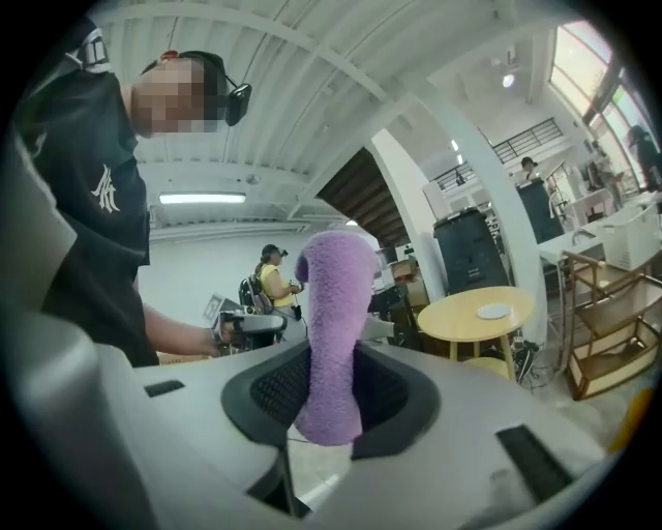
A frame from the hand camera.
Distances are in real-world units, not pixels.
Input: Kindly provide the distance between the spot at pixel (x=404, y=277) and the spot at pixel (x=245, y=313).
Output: 2.11 metres.
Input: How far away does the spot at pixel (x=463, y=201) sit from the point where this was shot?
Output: 4.14 metres.
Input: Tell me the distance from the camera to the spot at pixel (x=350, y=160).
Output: 2.17 metres.
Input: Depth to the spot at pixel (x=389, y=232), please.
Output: 3.69 metres.
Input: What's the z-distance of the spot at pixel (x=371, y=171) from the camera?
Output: 2.29 metres.
